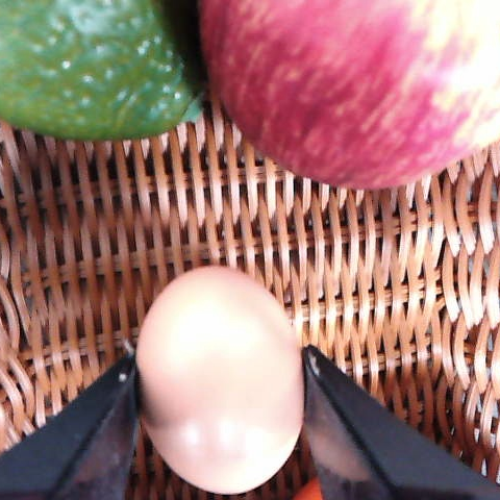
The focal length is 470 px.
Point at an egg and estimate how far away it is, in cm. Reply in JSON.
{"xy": [218, 349], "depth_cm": 10.8}
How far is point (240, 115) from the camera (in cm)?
9.2
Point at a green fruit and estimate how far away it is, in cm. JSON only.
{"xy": [63, 68], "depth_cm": 8.7}
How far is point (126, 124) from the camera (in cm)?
10.1
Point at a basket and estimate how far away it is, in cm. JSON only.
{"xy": [30, 247], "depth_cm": 13.7}
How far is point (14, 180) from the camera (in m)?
0.134
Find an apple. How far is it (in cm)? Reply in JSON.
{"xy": [369, 94], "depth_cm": 7.0}
